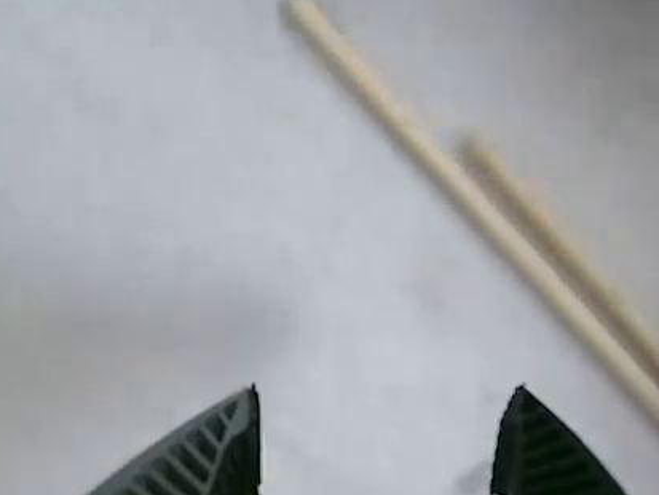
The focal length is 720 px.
the depth at pixel (564,342)?
1) 12.7 centimetres
2) 18.0 centimetres
3) 6.3 centimetres
4) 9.0 centimetres
2
please estimate depth for pixel (552,428)
1) 51.0 centimetres
2) 11.0 centimetres
3) 5.1 centimetres
4) 23.7 centimetres
2
Pixel (280,348) is how far from the camera?
1) 31.7 centimetres
2) 54.7 centimetres
3) 94.4 centimetres
4) 18.4 centimetres
4
Estimate depth: pixel (583,74).
1) 8.3 centimetres
2) 17.3 centimetres
2
Please tell me the depth of pixel (251,264) as seen from the camera.
1) 76.3 centimetres
2) 8.9 centimetres
3) 37.2 centimetres
4) 18.2 centimetres
4
camera to pixel (155,27) distance pls
1) 17.8 centimetres
2) 8.7 centimetres
3) 25.4 centimetres
4) 12.5 centimetres
1
